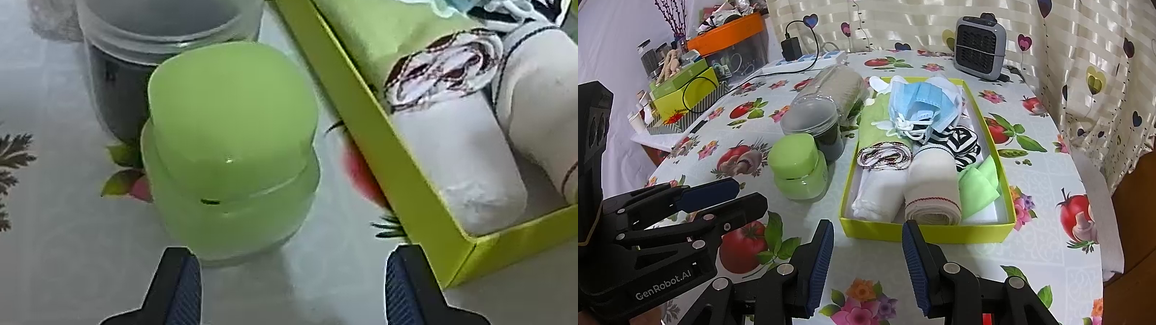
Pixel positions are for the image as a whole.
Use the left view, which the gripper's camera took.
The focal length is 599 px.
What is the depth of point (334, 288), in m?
0.20
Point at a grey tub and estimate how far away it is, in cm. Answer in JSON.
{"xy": [169, 23], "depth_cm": 19.9}
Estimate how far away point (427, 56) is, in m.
0.21
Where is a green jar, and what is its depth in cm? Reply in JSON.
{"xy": [230, 164], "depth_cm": 16.1}
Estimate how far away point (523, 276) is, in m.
0.21
